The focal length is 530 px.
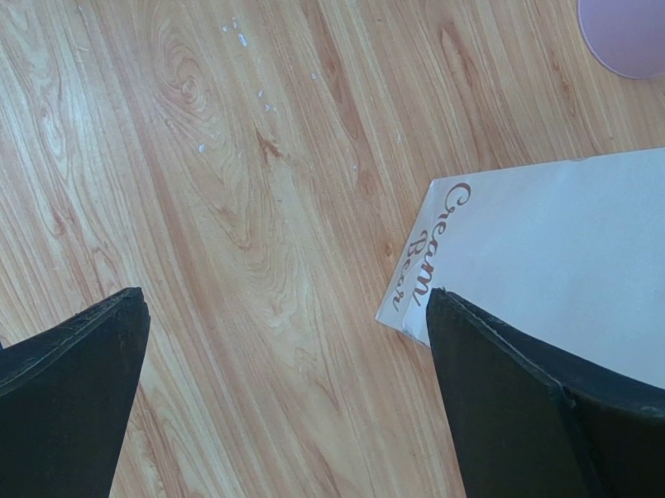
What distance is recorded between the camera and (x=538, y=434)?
0.286ft

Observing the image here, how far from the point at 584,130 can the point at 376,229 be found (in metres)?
0.190

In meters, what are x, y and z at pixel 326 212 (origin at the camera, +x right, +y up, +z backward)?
(-0.005, 0.026, -0.375)

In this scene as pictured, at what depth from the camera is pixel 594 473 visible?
7.2cm

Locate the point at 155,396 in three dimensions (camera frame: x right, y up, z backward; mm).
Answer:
(-117, -98, -345)

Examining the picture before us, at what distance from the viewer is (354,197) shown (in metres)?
0.380

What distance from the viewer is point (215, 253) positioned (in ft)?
1.160

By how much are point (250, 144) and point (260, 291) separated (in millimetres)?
101

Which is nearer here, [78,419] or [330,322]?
[78,419]

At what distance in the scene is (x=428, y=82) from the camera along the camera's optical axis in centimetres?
39.4

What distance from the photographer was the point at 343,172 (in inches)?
14.86

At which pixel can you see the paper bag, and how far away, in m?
(638,268), 0.197 m

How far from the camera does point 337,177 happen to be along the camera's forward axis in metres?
0.376

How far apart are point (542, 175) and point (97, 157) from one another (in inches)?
10.32

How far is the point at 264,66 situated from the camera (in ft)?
1.179

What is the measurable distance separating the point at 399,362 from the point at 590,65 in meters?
0.278

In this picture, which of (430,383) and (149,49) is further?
(430,383)

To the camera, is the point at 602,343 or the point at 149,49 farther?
the point at 149,49
